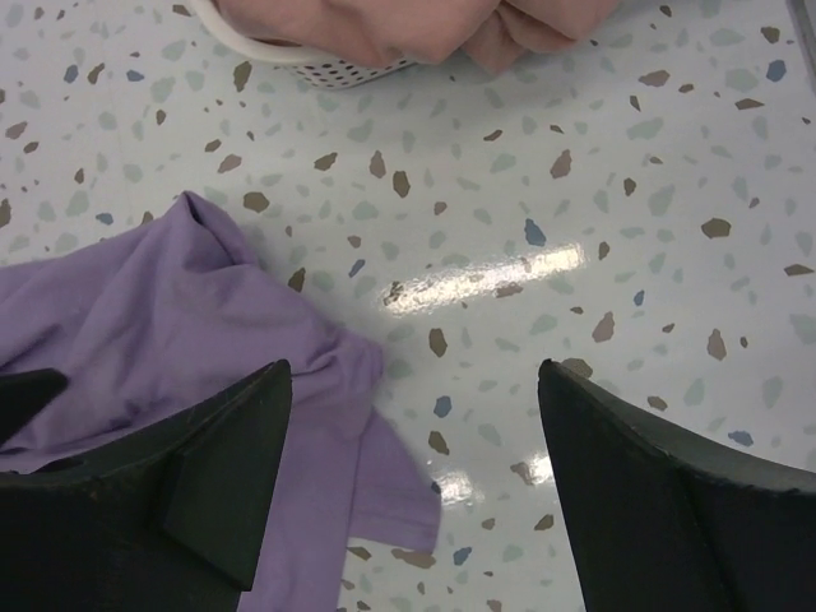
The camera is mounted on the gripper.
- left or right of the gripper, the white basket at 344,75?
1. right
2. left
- 2. left
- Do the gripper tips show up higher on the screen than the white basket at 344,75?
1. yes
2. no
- 2. no
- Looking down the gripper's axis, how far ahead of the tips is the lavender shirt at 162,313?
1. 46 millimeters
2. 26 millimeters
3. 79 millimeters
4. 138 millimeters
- 4. 138 millimeters
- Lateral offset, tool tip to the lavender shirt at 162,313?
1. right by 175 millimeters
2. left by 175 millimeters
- 2. left by 175 millimeters
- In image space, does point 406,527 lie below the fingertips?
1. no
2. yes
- 2. yes
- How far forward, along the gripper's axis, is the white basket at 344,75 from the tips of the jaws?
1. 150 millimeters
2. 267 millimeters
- 2. 267 millimeters
